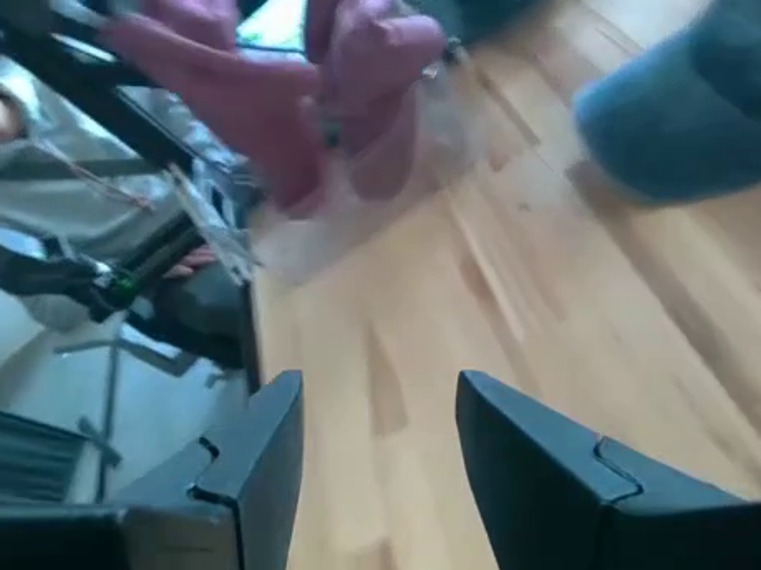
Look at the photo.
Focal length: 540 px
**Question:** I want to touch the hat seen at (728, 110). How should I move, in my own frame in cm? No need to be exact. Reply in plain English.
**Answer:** Travel 22 cm right, 5 cm up and 24 cm forward.

